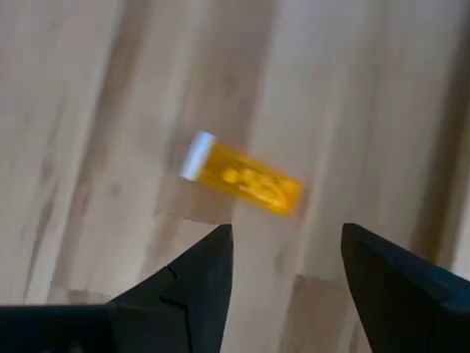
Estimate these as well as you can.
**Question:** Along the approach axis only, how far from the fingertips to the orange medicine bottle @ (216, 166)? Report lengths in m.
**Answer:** approximately 0.084 m

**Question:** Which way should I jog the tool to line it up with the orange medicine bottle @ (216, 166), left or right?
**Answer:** left

